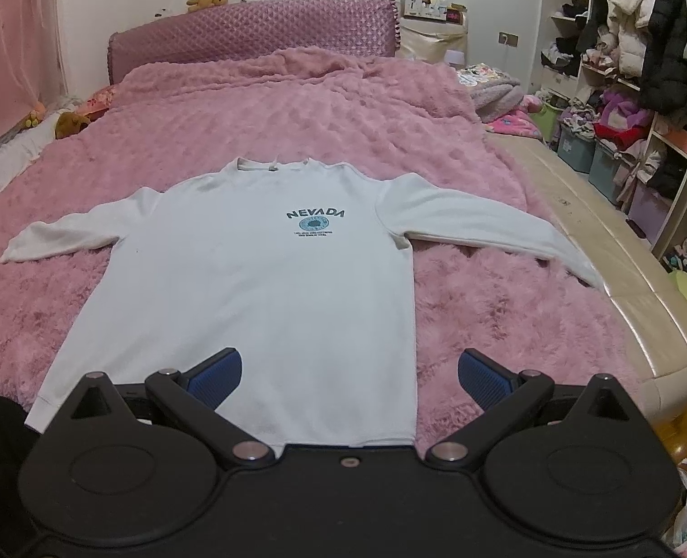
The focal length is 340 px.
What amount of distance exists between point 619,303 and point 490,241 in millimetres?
313

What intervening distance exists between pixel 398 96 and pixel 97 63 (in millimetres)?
2067

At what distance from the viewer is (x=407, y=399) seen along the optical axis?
0.961 feet

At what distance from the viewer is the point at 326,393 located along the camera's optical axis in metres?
0.320

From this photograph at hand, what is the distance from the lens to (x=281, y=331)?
379 mm

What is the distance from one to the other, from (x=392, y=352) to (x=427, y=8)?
2228 millimetres

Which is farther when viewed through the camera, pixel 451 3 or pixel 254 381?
pixel 451 3

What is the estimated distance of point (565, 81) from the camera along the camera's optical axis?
1.698 metres

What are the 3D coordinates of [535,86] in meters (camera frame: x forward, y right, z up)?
(2.010, 1.495, 1.506)

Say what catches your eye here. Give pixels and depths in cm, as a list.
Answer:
- pink fuzzy blanket [302,114]: 97.4 cm

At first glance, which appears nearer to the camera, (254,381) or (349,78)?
(254,381)

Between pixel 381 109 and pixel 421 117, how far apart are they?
136mm

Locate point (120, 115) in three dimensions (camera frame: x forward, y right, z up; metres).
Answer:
(1.223, -1.079, 0.788)

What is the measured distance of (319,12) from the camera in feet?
5.171

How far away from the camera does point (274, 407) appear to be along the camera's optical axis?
314 millimetres

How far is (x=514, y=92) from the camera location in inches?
42.52

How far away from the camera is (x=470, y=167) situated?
0.695m
